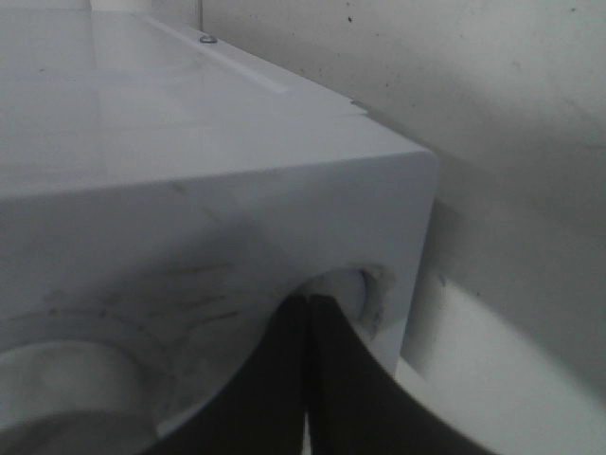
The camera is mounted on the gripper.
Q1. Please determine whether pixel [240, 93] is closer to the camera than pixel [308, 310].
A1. No.

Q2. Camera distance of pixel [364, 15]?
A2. Roughly 0.16 m.

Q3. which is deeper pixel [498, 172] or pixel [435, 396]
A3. Pixel [435, 396].

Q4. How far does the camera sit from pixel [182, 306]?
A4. Roughly 0.10 m.

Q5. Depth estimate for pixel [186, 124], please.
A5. Roughly 0.11 m.

